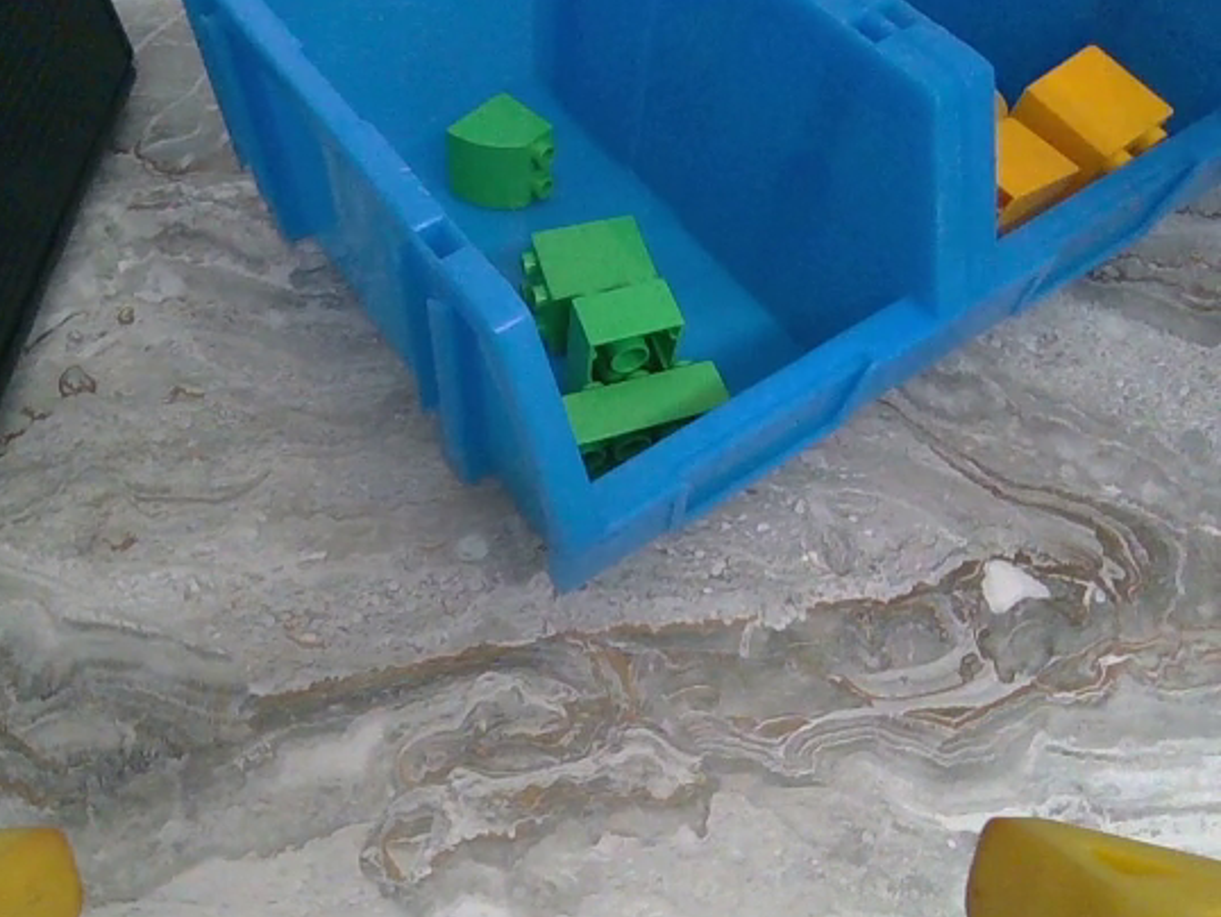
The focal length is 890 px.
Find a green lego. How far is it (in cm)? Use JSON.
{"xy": [502, 141], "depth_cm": 34.1}
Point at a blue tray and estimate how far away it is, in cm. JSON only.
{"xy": [795, 141], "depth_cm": 29.3}
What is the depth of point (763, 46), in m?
0.285
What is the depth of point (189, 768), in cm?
27.3
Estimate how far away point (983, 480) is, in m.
0.312
